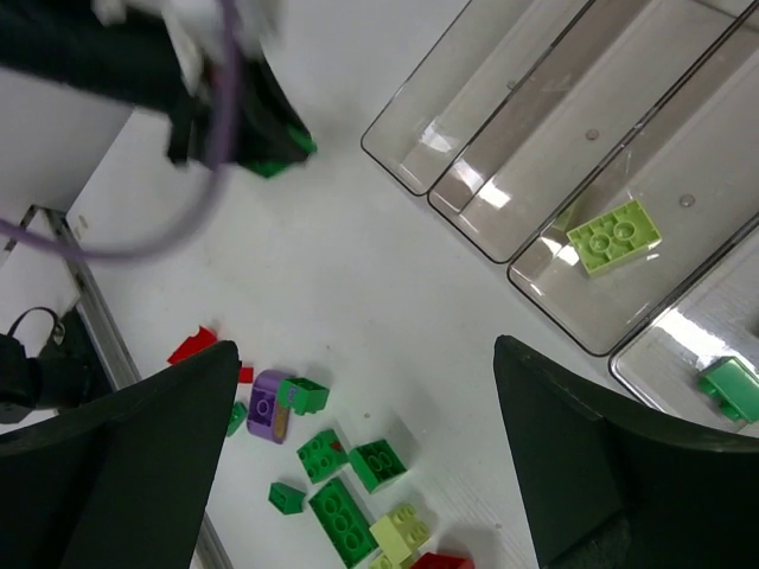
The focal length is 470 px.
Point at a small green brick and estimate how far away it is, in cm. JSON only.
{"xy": [323, 455], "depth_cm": 38.5}
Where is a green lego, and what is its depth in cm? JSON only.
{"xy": [623, 234], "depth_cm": 29.9}
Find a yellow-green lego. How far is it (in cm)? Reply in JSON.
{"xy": [399, 532], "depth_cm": 33.4}
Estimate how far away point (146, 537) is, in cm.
9.1
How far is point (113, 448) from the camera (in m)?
0.080
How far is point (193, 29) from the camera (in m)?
0.244
